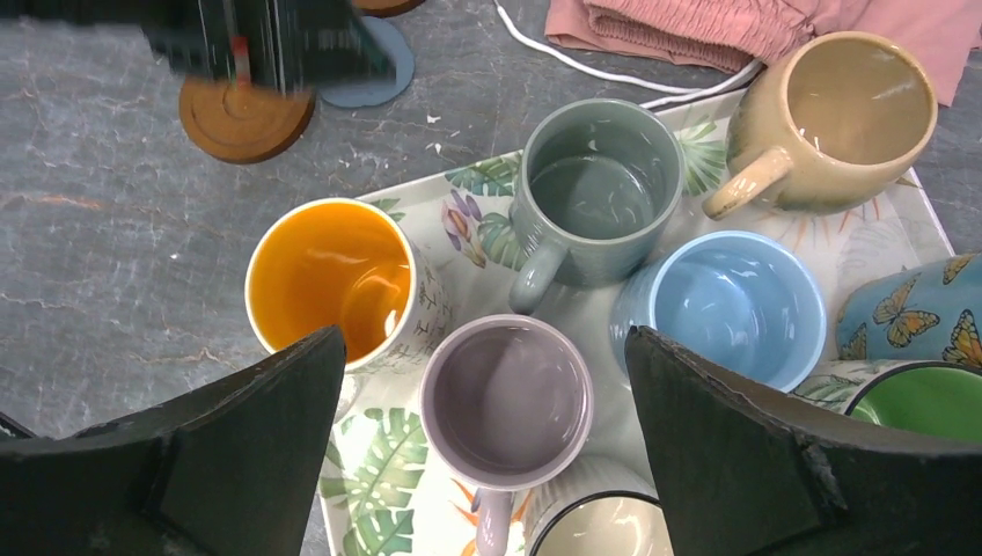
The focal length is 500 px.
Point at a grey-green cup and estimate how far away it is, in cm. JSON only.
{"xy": [598, 184], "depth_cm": 36.4}
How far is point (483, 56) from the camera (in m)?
0.40
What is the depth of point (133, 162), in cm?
40.5
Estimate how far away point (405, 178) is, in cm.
38.6
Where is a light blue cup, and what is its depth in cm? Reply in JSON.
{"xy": [727, 294], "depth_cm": 33.6}
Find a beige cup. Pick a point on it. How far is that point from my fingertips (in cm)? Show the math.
Where the fingertips would meet: at (483, 336), depth ≈ 15.0 cm
Beige cup: at (833, 121), depth ≈ 34.1 cm
Ahead = object depth − fingertip depth = 34.1 − 15.0 = 19.1 cm
Right of the fingertips ≈ 23.8 cm
Down from the fingertips ≈ -12.6 cm
Distance = √(ahead² + right² + down²) = √(19.1² + 23.8² + (-12.6)²) = 33.0 cm
